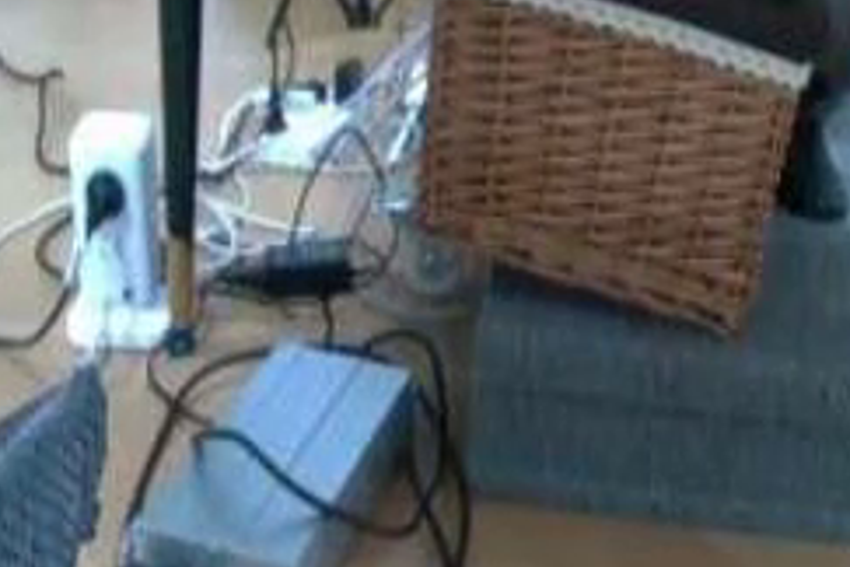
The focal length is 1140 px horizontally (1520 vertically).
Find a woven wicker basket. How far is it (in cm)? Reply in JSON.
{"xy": [603, 148], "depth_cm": 91.4}
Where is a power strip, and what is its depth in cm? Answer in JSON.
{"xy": [323, 411], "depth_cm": 95.4}
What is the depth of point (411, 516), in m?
0.938
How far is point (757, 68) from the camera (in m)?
0.875
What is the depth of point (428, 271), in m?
1.234
